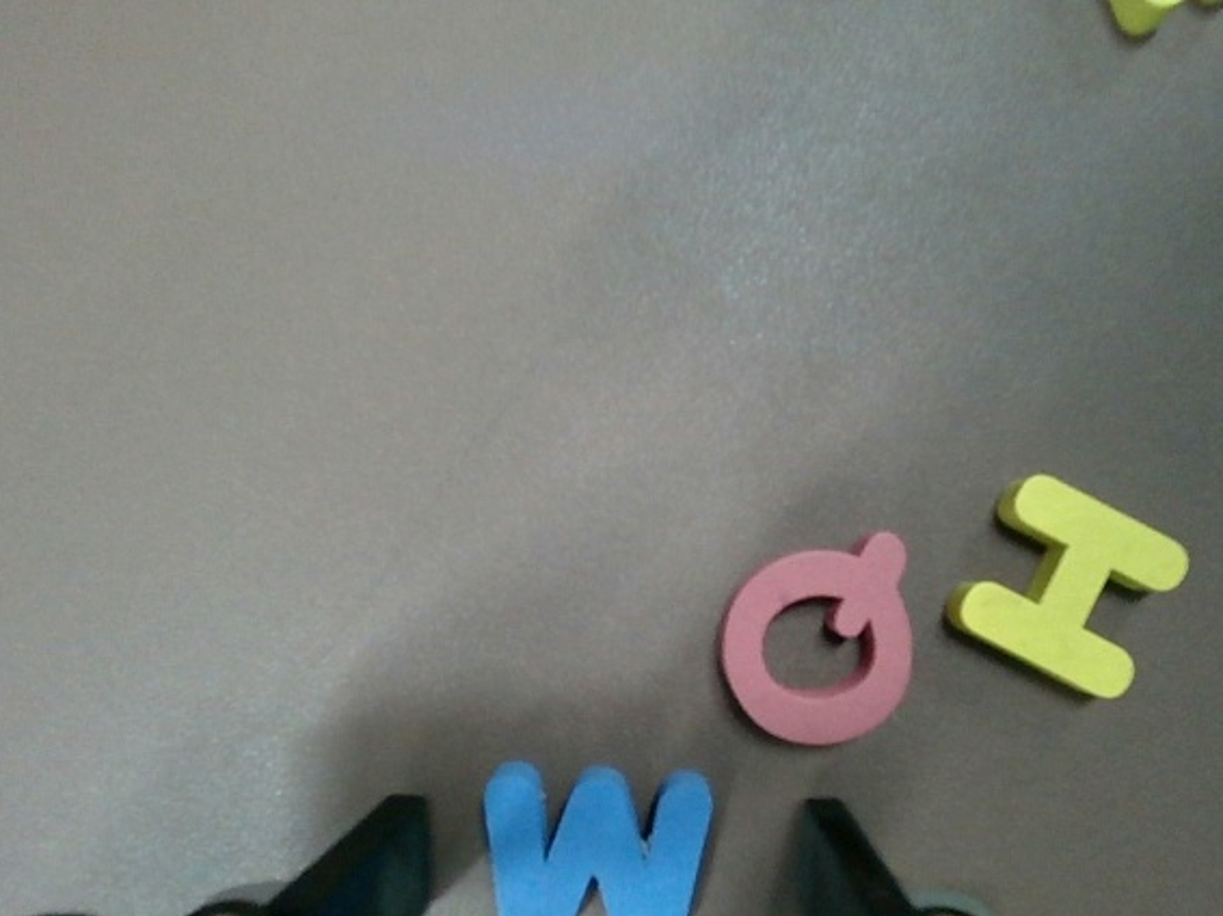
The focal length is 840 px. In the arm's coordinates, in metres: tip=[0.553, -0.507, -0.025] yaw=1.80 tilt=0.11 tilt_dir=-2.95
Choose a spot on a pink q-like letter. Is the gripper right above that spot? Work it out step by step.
Pink q-like letter: at (861, 582)
Where the gripper would land: (615, 844)
Offset right in the picture ≈ 0.044 m
Offset up in the picture ≈ 0.051 m
Picture right, in the arm's axes = (cos(yaw), sin(yaw)) = (cos(1.80), sin(1.80)) = (-0.227, 0.974)
Picture up, in the arm's axes = (-sin(yaw), cos(yaw)) = (-0.974, -0.227)
Move = offset right × picture right + offset up × picture up = 0.044 × (-0.227, 0.974) + 0.051 × (-0.974, -0.227) = (-0.060, 0.031) m
Goal = tip + move = (0.553, -0.507) + (-0.060, 0.031) = (0.493, -0.476) m
Distance to move = √((-0.060)² + 0.031²) = 0.068 m
Lined up (within 0.02 m)? 0.068 ≥ 0.02, so no
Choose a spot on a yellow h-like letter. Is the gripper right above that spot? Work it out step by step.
Yellow h-like letter: at (1100, 545)
Where the gripper would land: (615, 844)
Offset right in the picture ≈ 0.085 m
Offset up in the picture ≈ 0.057 m
Picture right, in the arm's axes = (cos(yaw), sin(yaw)) = (cos(1.80), sin(1.80)) = (-0.227, 0.974)
Picture up, in the arm's axes = (-sin(yaw), cos(yaw)) = (-0.974, -0.227)
Move = offset right × picture right + offset up × picture up = 0.085 × (-0.227, 0.974) + 0.057 × (-0.974, -0.227) = (-0.075, 0.070) m
Goal = tip + move = (0.553, -0.507) + (-0.075, 0.070) = (0.478, -0.437) m
Distance to move = √((-0.075)² + 0.070²) = 0.103 m
Lined up (within 0.02 m)? 0.103 ≥ 0.02, so no
